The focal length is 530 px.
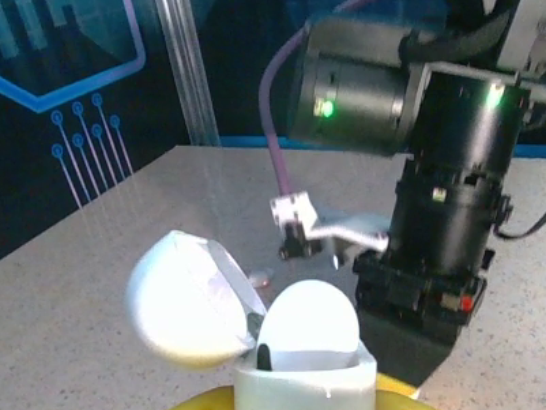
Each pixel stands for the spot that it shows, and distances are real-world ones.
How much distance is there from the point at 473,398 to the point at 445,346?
0.306 ft

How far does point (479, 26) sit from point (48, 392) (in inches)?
15.91

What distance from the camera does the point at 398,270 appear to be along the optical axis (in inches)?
10.82

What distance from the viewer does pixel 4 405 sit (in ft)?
1.381

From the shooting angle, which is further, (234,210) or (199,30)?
(199,30)

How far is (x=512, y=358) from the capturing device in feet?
1.211

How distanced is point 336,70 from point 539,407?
25.2 cm

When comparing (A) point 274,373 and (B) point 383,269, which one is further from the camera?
(B) point 383,269

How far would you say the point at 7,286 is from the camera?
1.934 ft

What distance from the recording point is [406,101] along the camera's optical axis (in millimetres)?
259

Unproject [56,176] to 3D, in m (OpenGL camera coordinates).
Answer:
(-0.285, 0.037, -0.714)

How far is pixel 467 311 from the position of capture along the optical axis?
0.882 feet

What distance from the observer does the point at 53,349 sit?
0.475 meters

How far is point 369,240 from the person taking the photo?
31.6cm

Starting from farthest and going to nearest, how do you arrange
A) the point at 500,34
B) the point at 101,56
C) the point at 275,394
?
the point at 101,56
the point at 500,34
the point at 275,394

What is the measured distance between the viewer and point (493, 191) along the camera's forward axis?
27.5 centimetres

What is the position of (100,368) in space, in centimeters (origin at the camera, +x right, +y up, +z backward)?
(-14.3, -13.6, -44.1)

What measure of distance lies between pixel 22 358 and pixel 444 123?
1.337 ft

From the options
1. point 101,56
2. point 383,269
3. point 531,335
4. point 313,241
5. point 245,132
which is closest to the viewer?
point 383,269

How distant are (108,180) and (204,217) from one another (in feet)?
0.701

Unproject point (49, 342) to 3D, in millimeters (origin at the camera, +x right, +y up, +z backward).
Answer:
(-202, -125, -484)

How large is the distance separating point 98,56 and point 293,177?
323mm

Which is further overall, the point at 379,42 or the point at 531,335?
the point at 531,335
